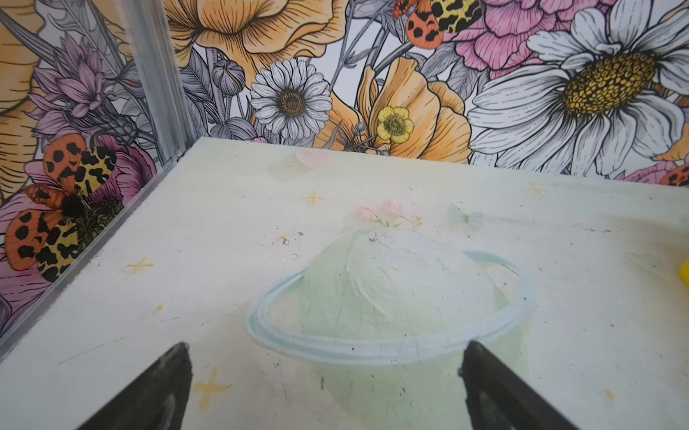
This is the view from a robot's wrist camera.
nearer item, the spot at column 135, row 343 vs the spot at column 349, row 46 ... the spot at column 135, row 343
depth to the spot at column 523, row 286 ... 291 millimeters
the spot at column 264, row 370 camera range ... 205 millimeters
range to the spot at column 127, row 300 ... 229 millimeters
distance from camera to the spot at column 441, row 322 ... 251 millimeters
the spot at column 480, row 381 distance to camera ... 91 millimeters
